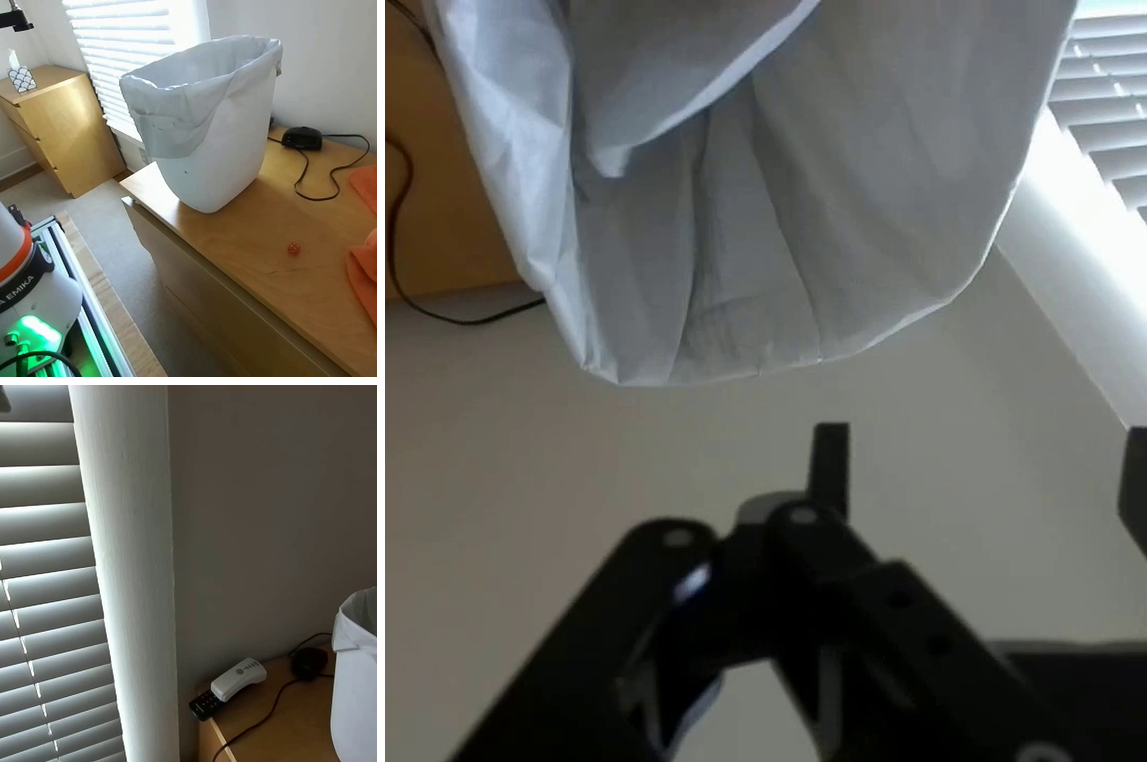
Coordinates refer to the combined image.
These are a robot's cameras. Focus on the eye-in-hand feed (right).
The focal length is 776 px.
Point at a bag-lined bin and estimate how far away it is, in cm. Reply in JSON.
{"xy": [881, 211], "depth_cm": 39.5}
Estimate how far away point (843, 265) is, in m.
0.39
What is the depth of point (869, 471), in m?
0.61
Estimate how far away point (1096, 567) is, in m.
0.58
